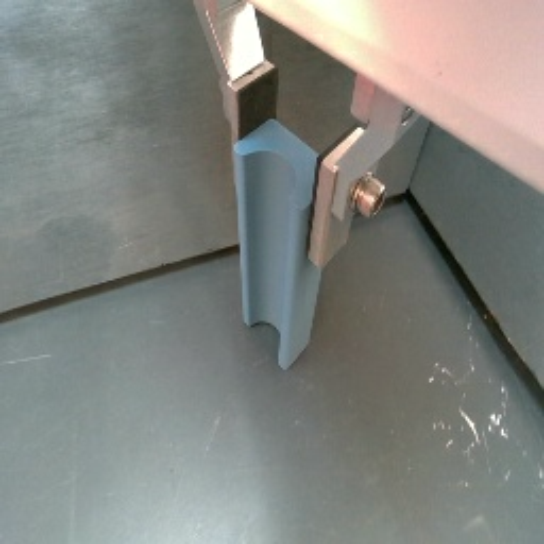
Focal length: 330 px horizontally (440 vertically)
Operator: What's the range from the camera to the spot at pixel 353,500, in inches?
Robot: 6.5 inches
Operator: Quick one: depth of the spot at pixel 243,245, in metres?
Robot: 0.165 metres
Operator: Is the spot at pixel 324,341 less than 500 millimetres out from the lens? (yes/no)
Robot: yes
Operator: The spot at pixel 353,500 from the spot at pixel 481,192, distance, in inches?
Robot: 6.8 inches
